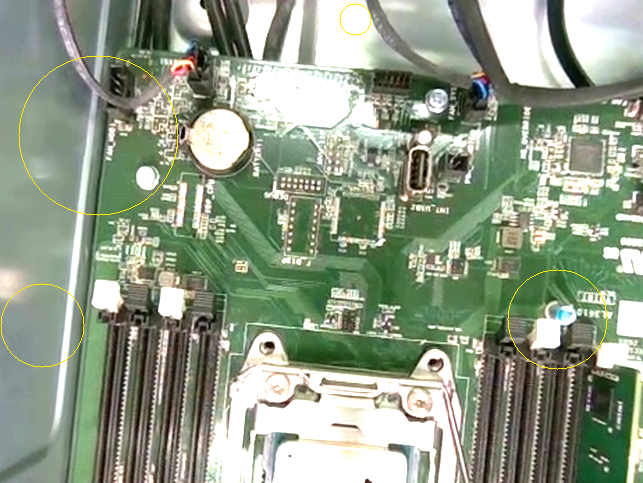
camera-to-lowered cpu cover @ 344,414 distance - 0.173 metres
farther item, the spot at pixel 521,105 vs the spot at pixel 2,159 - the spot at pixel 521,105
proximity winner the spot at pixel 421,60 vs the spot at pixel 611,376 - the spot at pixel 611,376
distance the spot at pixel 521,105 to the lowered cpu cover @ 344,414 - 0.112 metres
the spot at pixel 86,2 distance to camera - 0.174 metres
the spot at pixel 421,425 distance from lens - 0.173 metres
